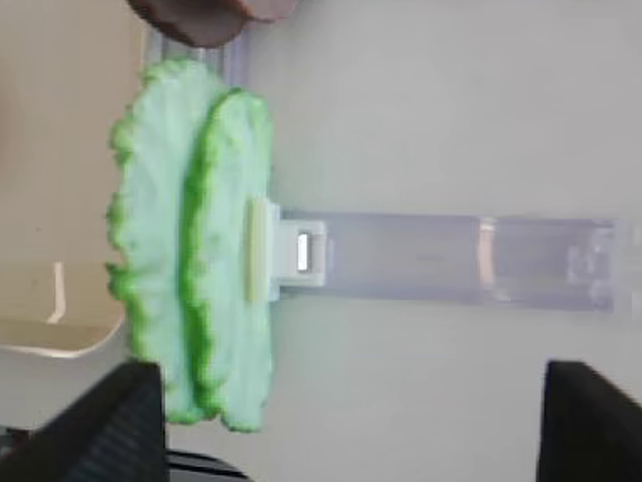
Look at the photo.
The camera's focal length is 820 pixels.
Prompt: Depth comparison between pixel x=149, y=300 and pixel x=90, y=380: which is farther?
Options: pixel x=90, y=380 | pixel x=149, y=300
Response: pixel x=90, y=380

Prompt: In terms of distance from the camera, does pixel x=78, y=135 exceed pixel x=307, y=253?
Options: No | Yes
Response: Yes

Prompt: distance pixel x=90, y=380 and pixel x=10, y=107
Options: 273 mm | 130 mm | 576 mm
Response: 130 mm

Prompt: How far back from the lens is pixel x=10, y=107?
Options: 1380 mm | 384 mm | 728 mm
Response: 384 mm

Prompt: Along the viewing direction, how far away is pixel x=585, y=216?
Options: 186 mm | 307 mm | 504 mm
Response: 307 mm

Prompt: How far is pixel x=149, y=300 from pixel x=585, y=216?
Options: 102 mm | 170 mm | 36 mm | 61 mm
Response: 170 mm

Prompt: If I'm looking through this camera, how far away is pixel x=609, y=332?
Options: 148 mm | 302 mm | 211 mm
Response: 302 mm

